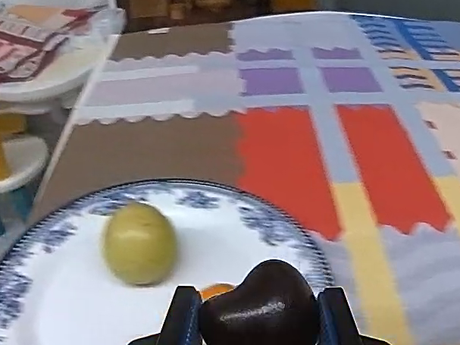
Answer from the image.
> What does the green round fruit measure across?
Options: 2 inches | 4 inches
2 inches
